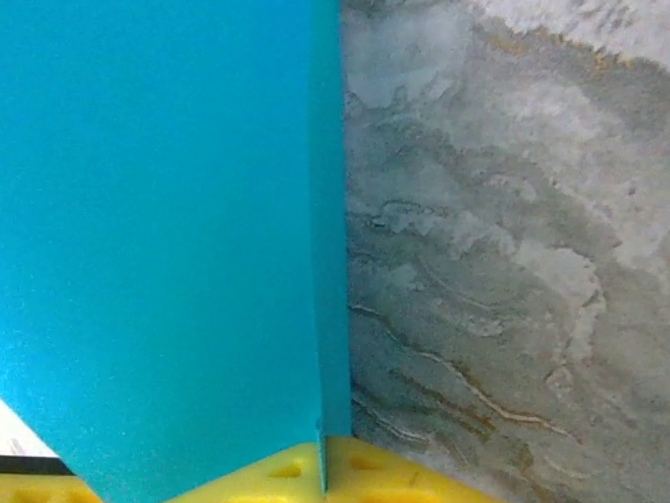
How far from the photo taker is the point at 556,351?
0.082 m

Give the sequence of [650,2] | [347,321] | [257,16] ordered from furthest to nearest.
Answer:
[347,321]
[257,16]
[650,2]

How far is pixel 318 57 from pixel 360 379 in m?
0.064

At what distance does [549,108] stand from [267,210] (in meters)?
0.046

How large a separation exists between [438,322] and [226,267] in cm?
3.9

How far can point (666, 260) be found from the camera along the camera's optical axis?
70 millimetres

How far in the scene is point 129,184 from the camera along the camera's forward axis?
0.083 meters

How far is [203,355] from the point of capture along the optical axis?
9.1cm

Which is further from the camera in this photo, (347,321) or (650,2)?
(347,321)

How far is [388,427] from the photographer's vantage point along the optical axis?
0.109m

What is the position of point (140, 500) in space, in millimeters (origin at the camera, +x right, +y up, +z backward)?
(-36, -46, -95)

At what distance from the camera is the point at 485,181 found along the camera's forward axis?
0.085m

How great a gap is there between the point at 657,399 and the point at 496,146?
0.043 meters

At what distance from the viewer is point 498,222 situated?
0.085 meters

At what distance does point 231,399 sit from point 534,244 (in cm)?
5.7

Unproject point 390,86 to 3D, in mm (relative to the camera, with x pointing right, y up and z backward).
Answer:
(10, 29, -93)

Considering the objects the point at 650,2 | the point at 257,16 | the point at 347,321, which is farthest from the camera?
the point at 347,321

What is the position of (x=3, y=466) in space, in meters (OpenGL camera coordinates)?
(-0.077, -0.050, -0.118)

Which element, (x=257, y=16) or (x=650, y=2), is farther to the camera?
(x=257, y=16)

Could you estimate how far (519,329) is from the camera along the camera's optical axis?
0.281ft

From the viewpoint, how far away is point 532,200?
0.264ft
